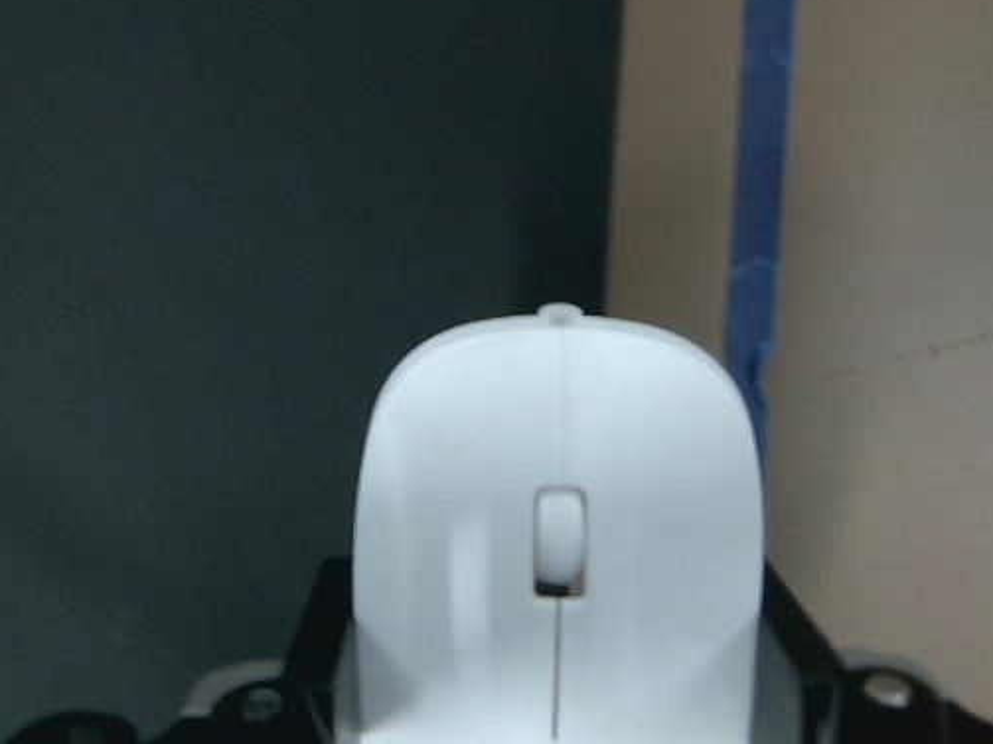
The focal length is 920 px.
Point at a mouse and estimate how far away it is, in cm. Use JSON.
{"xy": [559, 547], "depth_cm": 13.1}
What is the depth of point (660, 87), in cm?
18.2
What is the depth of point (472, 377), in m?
0.131
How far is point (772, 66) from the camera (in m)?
0.182
